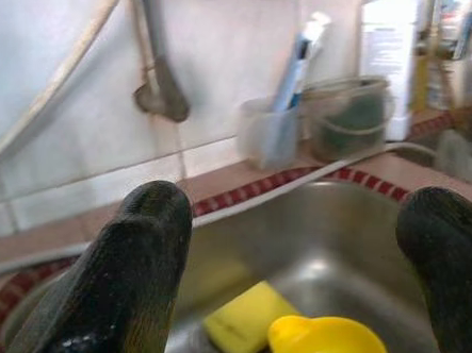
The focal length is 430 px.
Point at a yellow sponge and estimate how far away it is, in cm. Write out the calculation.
Position in the image: (238, 325)
Edges: (218, 347), (278, 293)
Apparent size = sqrt((278 - 218)^2 + (347 - 293)^2) = 81 px
True size: about 9.4 cm
Distance = focal length * true size / apparent size = 430 * 9.4 / 81 = 49.9 cm
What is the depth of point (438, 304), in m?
0.09
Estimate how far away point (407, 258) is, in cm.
10.2
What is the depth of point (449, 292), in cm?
8.1
